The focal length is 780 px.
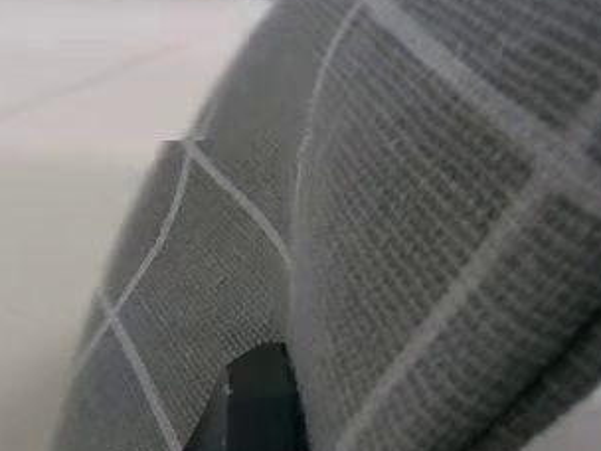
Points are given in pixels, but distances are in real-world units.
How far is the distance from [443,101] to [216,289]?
52 millimetres

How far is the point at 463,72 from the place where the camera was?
6.6 centimetres

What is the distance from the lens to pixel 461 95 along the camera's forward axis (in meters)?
0.07

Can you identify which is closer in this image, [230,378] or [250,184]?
[230,378]

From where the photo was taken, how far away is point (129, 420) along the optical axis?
10.9cm

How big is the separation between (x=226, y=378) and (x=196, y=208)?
0.158 feet

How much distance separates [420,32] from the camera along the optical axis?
0.238 feet

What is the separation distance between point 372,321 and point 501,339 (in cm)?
1.1

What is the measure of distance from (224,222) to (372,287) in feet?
0.17

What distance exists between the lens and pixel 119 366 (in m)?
0.12

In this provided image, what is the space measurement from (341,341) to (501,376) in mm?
15

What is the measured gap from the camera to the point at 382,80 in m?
0.07

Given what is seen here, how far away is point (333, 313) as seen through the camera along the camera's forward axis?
0.220ft

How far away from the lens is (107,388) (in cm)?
11.7

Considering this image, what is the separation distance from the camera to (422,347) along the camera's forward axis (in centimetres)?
5.9

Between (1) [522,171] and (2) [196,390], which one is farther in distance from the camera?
(2) [196,390]

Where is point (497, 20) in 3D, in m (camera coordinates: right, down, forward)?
(0.016, -0.016, 0.066)

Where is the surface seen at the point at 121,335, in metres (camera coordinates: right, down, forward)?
(-0.028, 0.017, 0.119)

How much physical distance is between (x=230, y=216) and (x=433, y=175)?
0.05 meters

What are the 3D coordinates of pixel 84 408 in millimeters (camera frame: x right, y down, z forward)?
(-35, 30, 122)
